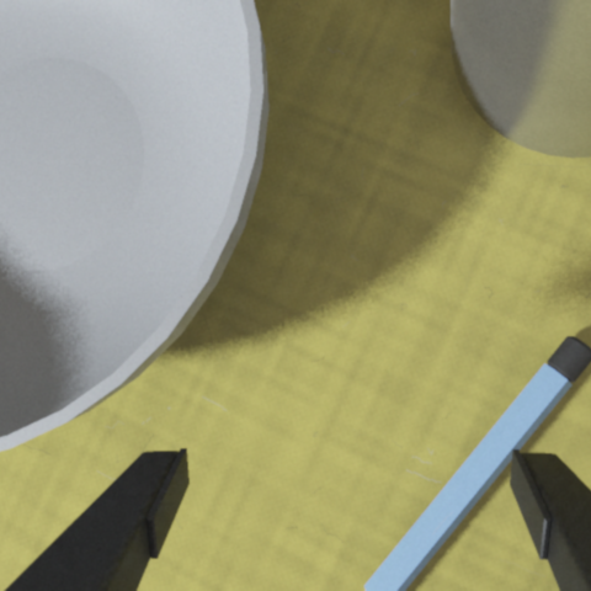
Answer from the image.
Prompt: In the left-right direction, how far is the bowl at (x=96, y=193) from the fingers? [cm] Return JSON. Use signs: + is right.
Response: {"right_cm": -7.8}

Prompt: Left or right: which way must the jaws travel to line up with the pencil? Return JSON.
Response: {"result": "right"}

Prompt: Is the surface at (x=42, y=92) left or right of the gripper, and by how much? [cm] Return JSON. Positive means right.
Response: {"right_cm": -9.7}

